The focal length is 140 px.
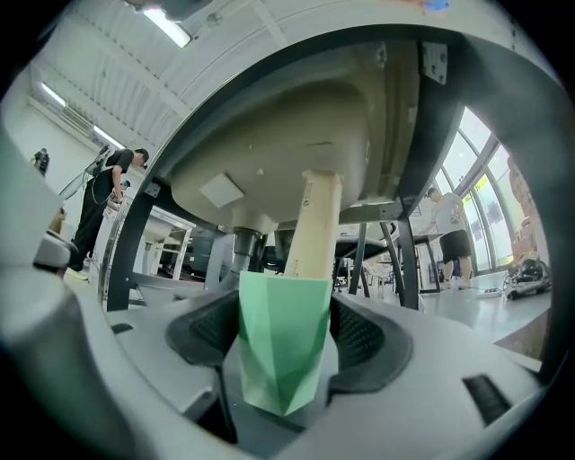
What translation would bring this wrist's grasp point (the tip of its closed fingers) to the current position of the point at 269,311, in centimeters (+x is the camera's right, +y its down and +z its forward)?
(-0.2, -1.0, -4.2)

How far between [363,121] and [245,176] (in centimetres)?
18.0

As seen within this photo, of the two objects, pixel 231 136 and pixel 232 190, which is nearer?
pixel 231 136

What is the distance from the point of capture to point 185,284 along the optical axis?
39.6 centimetres

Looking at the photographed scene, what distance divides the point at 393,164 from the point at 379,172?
0.036 meters

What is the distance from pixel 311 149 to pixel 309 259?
12.8 centimetres

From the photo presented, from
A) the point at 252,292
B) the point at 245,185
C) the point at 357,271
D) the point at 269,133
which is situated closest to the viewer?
the point at 252,292

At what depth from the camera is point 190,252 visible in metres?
1.149

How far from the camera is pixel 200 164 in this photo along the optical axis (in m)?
0.191

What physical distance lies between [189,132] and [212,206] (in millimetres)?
173

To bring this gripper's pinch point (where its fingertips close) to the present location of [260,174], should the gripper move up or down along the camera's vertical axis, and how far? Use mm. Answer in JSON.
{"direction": "up", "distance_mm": 130}

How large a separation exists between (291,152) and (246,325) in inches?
6.98

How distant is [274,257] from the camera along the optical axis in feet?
3.432

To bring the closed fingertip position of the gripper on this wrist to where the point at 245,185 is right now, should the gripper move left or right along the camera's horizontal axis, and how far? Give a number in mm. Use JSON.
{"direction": "left", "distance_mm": 59}

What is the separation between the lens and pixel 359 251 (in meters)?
0.608

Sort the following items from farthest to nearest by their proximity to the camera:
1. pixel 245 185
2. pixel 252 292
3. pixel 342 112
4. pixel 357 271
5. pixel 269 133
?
pixel 357 271, pixel 245 185, pixel 269 133, pixel 342 112, pixel 252 292

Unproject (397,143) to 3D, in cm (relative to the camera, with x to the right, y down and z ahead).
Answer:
(19.7, -15.2, 17.9)

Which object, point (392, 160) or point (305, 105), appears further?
point (392, 160)

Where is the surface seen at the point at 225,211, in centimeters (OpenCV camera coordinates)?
(-13.6, -3.7, 28.7)

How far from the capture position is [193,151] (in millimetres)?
183

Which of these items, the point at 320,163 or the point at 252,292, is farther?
the point at 320,163

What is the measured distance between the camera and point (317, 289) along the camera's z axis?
0.227 feet

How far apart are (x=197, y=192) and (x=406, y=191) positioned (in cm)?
44.9

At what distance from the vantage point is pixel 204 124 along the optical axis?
125 mm

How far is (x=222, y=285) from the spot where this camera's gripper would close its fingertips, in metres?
0.190

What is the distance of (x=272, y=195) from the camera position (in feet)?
0.734

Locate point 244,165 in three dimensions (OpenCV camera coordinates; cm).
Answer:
(-6.0, -8.9, 17.9)
